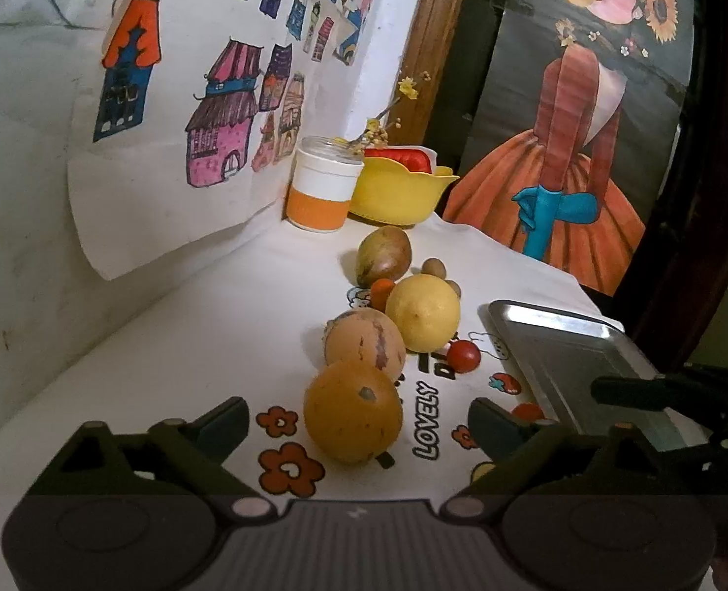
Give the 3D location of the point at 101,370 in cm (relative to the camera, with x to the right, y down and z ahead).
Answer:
(-14.4, 4.0, 16.0)

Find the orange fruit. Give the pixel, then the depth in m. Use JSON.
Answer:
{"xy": [353, 411], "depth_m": 0.150}

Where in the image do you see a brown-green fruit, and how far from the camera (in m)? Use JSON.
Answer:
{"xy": [385, 256], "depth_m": 0.333}

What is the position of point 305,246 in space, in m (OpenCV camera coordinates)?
(-0.064, -0.054, 0.394)

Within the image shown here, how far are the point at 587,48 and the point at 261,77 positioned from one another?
2.974ft

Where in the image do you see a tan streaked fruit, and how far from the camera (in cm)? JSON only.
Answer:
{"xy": [366, 343], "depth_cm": 19.8}

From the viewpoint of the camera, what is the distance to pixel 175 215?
215 mm

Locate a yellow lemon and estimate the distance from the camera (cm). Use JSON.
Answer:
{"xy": [423, 312], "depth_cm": 24.0}

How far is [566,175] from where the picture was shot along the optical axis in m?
0.815

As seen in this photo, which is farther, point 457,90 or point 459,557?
point 457,90

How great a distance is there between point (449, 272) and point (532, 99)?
2.088ft

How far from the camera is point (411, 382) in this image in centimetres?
23.5

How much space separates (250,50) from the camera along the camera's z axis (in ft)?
0.707

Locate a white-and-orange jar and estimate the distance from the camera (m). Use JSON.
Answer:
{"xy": [323, 188], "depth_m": 0.418}

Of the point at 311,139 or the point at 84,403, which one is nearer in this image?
the point at 84,403

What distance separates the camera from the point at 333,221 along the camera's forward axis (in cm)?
44.6

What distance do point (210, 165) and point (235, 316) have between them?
11.3cm

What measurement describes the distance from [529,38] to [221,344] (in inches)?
37.73

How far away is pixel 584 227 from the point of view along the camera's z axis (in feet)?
2.839

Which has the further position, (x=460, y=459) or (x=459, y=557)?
(x=460, y=459)

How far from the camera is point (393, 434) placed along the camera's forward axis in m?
0.155

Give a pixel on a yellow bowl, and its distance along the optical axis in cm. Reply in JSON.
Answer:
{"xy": [399, 193], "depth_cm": 48.7}

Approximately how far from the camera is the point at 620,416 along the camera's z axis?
9.81 inches
